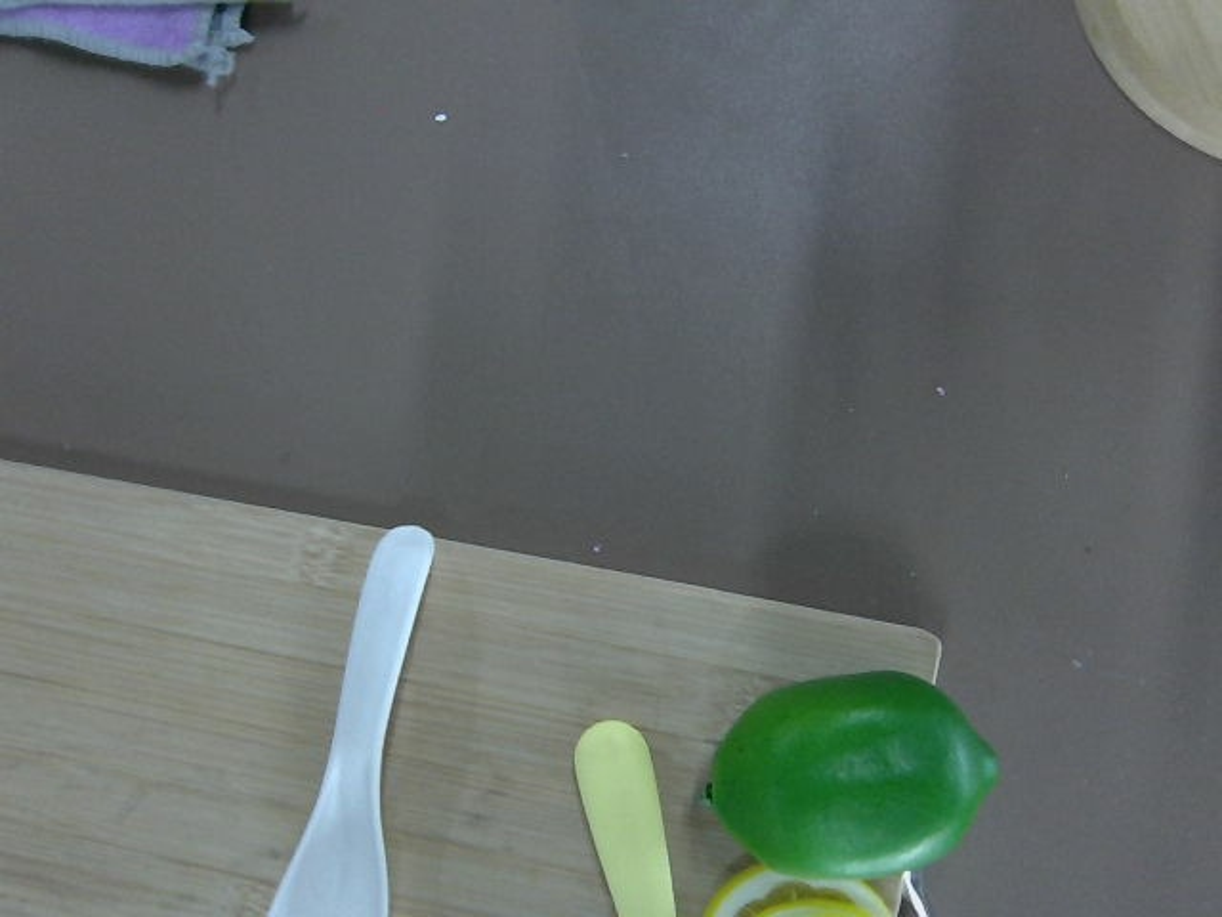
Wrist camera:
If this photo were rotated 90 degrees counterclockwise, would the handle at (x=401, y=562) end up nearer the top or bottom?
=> bottom
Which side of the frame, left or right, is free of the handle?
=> right
